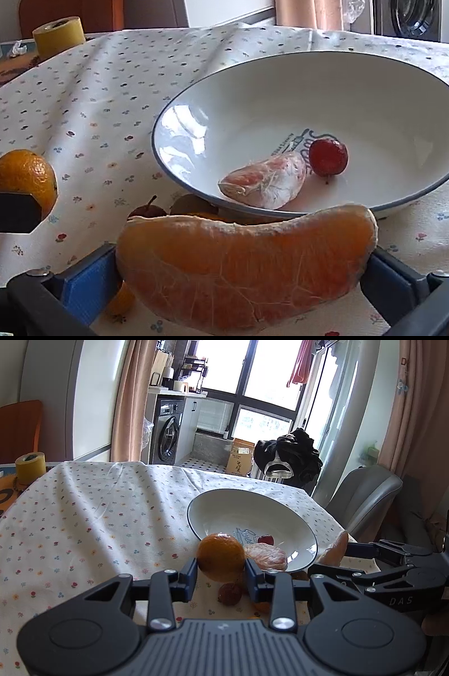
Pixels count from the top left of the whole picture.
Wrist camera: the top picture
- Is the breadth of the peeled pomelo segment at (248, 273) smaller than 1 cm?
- no
